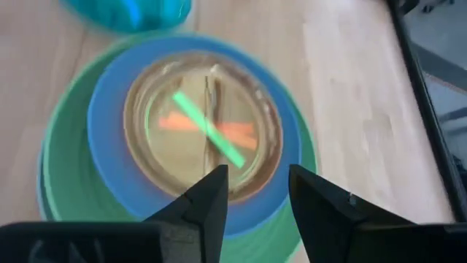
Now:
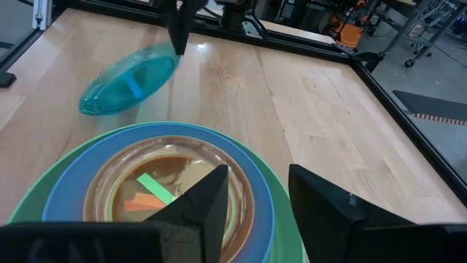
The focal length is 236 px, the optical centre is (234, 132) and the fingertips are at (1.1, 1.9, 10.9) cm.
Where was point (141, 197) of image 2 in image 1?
[176, 116]
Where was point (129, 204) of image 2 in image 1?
[164, 122]
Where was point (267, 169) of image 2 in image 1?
[296, 109]
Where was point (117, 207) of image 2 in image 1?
[153, 124]
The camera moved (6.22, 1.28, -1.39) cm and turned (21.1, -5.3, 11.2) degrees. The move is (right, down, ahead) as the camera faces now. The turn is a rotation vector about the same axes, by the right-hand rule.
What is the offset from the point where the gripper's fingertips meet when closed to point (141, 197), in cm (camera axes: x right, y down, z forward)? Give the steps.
In image 1: (176, 116)
Lens distortion: small
Without the rotation = (176, 116) rotated by (-21.1, 5.3, -11.2) degrees = (203, 214)
Parallax in x = 203 - 141 = 62 px
Pixels from centre = 203 - 234 = -31 px
Depth = (focal length × move right - pixels from centre × move ahead) / parallax = (236 × 6.22 - (-31) × (-1.39)) / 62 = (1467.92 - 43.09) / 62 = 1424.83 / 62 = 23.0 cm
Right of the camera = (x - centre x) × depth / focal length = (141 - 234) × 23.0 / 236 = -9.1 cm
Down from the camera = (y - centre y) × depth / focal length = (197 - 132) × 23.0 / 236 = 6.3 cm
From the fingertips = (right, down, depth) - fingertips = (-9.1, 6.3, 23.0) - (1.1, 1.9, 10.9) = (-10.2, 4.4, 12.1) cm
Would the fingertips close on that exact spot? no
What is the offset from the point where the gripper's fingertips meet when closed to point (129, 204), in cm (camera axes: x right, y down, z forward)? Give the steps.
In image 1: (164, 122)
Lens distortion: small
Without the rotation = (164, 122) rotated by (-21.1, 5.3, -11.2) degrees = (192, 223)
Parallax in x = 192 - 129 = 63 px
Pixels from centre = 192 - 234 = -42 px
Depth = (focal length × move right - pixels from centre × move ahead) / parallax = (236 × 6.22 - (-42) × (-1.39)) / 63 = (1467.92 - 58.38) / 63 = 1409.54 / 63 = 22.4 cm
Right of the camera = (x - centre x) × depth / focal length = (129 - 234) × 22.4 / 236 = -10.0 cm
Down from the camera = (y - centre y) × depth / focal length = (204 - 132) × 22.4 / 236 = 6.8 cm
From the fingertips = (right, down, depth) - fingertips = (-10.0, 6.8, 22.4) - (1.1, 1.9, 10.9) = (-11.1, 4.9, 11.5) cm
Would the fingertips close on that exact spot? no
